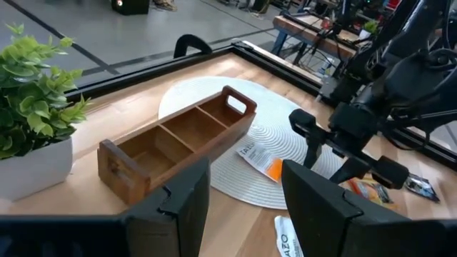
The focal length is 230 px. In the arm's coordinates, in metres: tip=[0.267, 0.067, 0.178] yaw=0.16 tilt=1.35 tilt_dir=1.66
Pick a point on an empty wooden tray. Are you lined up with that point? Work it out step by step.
Empty wooden tray: pixel (178, 139)
Spot straight below the gripper: below the picture
Offset right in the picture ≈ -0.041 m
Offset up in the picture ≈ 0.164 m
Picture right, in the arm's axes = (cos(yaw), sin(yaw)) = (cos(0.16), sin(0.16)) = (0.987, 0.159)
Picture up, in the arm's axes = (-sin(yaw), cos(yaw)) = (-0.159, 0.987)
Move = offset right × picture right + offset up × picture up = -0.041 × (0.987, 0.159) + 0.164 × (-0.159, 0.987) = (-0.067, 0.155) m
New position = tip + move = (0.267, 0.067) + (-0.067, 0.155) = (0.200, 0.222) m
Distance to move = √((-0.067)² + 0.155²) = 0.169 m
Lined up (within 0.02 m)? 0.169 ≥ 0.02, so no
